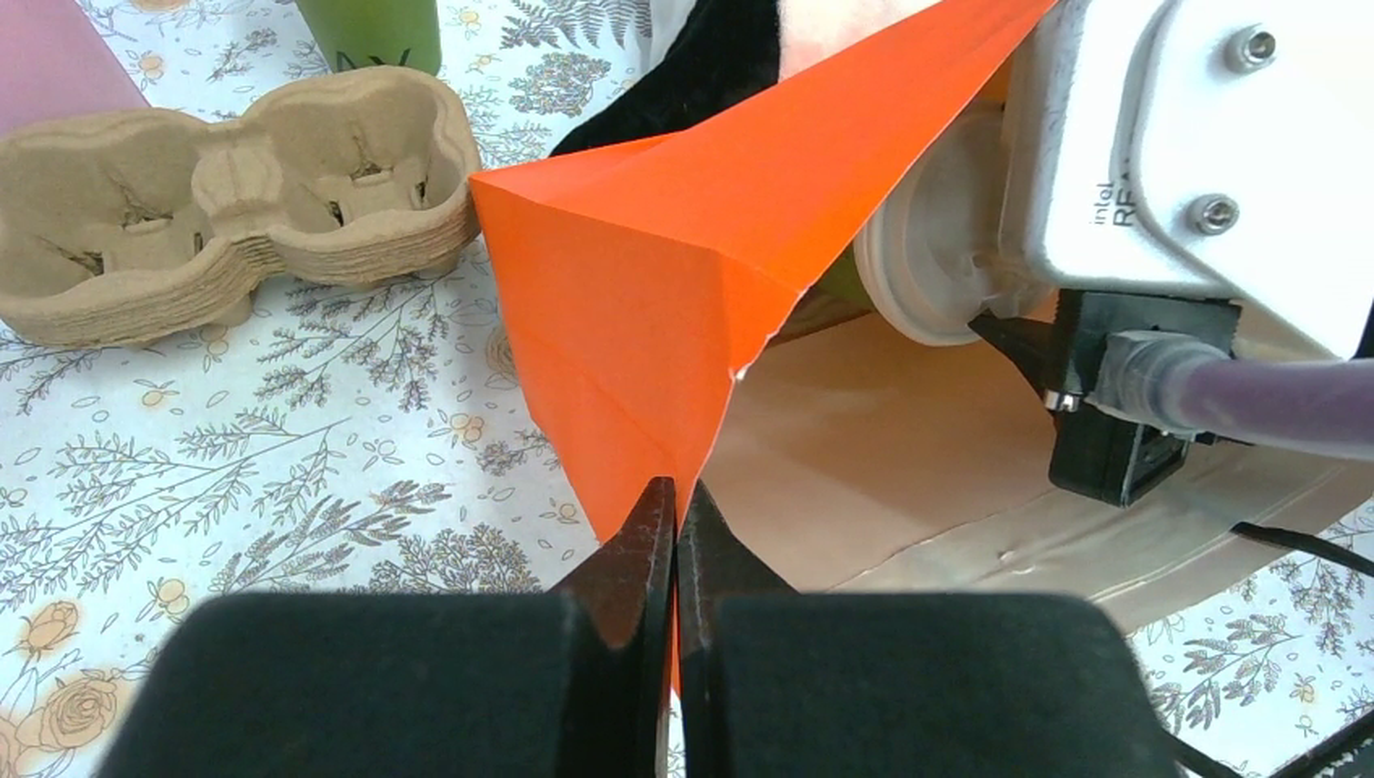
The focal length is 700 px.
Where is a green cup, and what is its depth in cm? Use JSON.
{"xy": [370, 33], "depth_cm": 37.8}
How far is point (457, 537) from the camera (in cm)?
32.9
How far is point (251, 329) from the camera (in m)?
0.360
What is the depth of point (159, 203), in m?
0.342
